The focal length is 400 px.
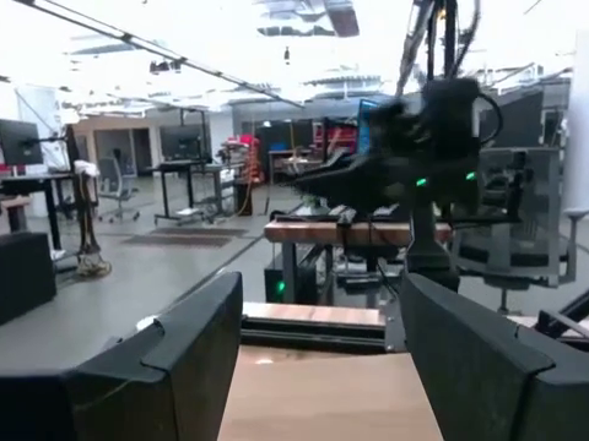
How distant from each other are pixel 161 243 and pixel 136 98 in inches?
84.30

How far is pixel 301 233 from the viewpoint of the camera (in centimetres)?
168.5

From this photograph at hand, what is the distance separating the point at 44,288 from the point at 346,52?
14.724 ft

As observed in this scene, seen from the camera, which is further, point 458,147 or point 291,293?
point 291,293

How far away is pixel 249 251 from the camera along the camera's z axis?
4.415 m

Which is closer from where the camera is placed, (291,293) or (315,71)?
(291,293)

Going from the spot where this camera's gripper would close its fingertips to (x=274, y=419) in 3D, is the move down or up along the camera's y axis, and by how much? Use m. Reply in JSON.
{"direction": "down", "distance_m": 0.124}

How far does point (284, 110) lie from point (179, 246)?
2.456m

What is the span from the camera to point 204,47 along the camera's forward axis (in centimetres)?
543.9

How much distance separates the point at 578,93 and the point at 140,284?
4719 millimetres

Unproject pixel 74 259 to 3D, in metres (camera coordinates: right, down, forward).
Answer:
(-2.267, 0.399, 4.056)

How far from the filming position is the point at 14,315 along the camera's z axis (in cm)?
290.2

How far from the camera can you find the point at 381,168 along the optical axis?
1.361ft

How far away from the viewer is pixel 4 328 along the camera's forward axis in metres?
2.752

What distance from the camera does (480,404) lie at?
70mm

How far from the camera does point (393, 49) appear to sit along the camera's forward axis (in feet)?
17.518

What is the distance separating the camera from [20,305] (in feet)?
9.678

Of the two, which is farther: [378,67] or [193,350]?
[378,67]

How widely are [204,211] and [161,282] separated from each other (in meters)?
2.560

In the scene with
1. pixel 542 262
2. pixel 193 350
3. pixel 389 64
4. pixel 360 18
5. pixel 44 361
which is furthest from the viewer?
pixel 389 64

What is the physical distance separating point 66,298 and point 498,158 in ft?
10.920

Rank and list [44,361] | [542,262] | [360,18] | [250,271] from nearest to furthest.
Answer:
[542,262], [44,361], [250,271], [360,18]

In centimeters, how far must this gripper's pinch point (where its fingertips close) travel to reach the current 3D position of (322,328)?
63.0

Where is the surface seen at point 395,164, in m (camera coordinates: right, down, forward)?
(0.105, -0.058, 0.411)

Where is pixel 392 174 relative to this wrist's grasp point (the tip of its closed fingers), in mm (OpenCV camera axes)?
(91, -67, 301)

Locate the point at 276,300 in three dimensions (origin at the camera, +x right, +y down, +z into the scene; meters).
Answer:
(-0.094, 0.427, 2.108)

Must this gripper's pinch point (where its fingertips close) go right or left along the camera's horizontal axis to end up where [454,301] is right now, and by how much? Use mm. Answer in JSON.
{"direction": "right", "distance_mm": 24}
